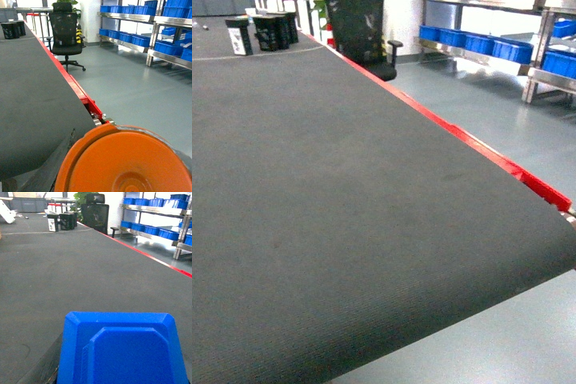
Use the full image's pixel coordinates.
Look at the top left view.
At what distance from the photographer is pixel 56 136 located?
41.4 centimetres

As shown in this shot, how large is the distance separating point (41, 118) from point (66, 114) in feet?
0.240

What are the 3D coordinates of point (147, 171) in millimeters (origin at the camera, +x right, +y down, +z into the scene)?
(24, 35, 74)

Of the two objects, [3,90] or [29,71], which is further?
[29,71]

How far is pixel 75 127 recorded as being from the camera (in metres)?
0.440

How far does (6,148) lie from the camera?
0.365 metres

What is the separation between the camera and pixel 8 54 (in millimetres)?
1029

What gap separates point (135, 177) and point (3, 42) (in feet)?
5.088

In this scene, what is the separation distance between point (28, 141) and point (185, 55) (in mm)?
2837

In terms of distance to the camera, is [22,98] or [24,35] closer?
[22,98]

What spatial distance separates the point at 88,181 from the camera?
0.071 m

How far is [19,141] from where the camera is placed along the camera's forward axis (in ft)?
1.261

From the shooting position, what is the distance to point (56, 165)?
0.071 metres

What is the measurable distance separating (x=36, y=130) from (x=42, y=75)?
387mm

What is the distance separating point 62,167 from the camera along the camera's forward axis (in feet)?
0.231

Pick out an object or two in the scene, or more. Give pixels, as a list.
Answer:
- black office chair (65,34)

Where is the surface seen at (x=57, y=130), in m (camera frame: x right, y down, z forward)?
(-0.104, 0.093, 0.429)

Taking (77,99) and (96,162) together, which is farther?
(77,99)
